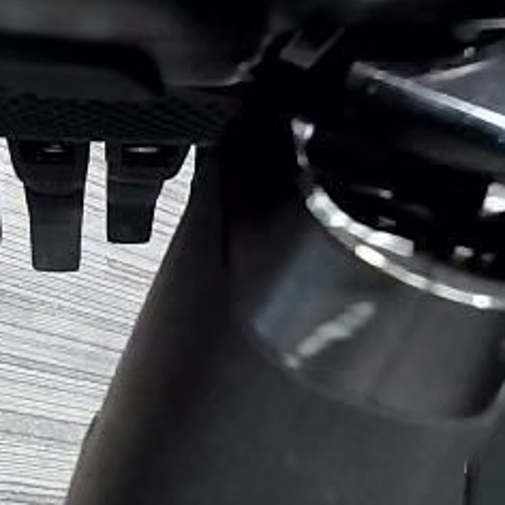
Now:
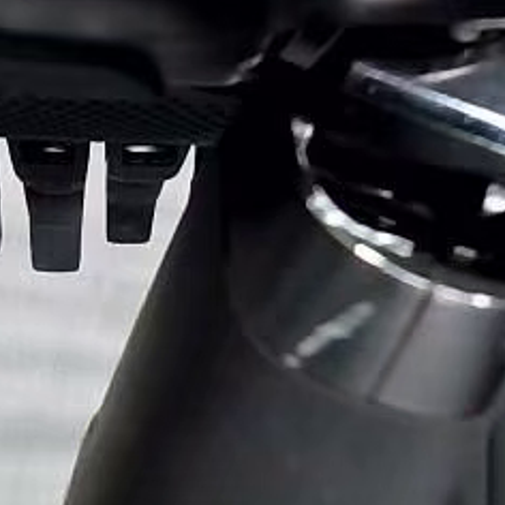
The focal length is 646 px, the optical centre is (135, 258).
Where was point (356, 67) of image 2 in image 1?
on the gripper
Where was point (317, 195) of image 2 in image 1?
on the gripper
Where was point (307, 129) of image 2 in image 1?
on the gripper
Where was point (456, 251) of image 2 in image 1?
on the gripper
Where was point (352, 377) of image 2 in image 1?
on the gripper
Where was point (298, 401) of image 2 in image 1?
on the gripper
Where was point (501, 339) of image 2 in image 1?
on the gripper
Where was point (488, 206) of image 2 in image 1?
on the gripper
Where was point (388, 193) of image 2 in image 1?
on the gripper
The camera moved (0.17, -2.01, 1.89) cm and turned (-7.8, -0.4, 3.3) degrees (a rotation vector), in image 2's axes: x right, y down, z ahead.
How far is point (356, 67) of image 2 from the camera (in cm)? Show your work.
Same point in image 1: it moves with the camera, so can't triangulate
Depth ≈ 6.8 cm
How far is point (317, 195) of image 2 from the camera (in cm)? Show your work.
Same point in image 1: it moves with the camera, so can't triangulate
Depth ≈ 6.6 cm
